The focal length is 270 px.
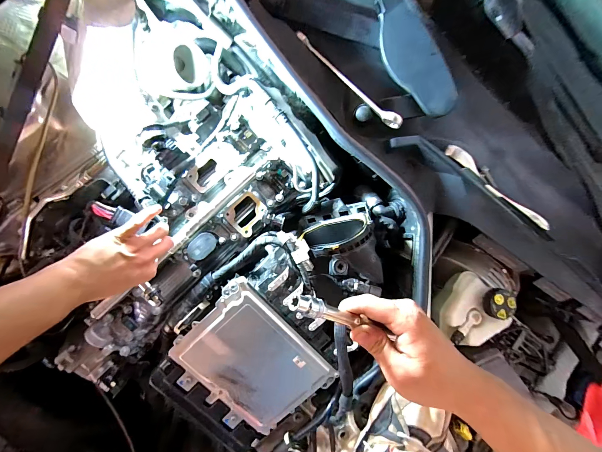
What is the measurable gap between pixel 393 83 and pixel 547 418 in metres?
0.41

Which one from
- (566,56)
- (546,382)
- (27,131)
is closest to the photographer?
(27,131)

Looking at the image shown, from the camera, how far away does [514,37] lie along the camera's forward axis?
1.116 feet

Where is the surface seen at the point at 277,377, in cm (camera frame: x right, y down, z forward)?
(-3.8, 24.5, 42.9)

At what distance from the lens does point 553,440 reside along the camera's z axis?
20.1 cm

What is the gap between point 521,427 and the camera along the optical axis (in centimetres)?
20.7

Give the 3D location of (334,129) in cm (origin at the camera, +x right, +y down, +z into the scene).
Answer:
(4.9, -14.2, 39.0)

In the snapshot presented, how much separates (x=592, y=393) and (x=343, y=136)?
26.82 inches

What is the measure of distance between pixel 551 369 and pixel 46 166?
1.05 meters

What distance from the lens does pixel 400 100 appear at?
391 mm

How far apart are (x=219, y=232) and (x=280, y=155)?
0.18 m

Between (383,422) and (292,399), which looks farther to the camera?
(292,399)

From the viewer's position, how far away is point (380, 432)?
39.0 centimetres

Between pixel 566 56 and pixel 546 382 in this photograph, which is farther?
pixel 546 382

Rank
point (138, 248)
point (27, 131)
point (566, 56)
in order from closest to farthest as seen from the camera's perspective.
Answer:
1. point (138, 248)
2. point (27, 131)
3. point (566, 56)

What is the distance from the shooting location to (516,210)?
40.2cm

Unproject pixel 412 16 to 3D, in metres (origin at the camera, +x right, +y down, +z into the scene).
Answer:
(0.146, -0.274, 0.346)

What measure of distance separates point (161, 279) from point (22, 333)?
0.24m

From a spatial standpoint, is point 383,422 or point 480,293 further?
point 480,293

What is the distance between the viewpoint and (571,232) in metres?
0.42

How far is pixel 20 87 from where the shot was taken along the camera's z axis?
33.4 centimetres

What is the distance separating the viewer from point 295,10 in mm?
394

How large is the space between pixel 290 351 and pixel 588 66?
2.301 feet
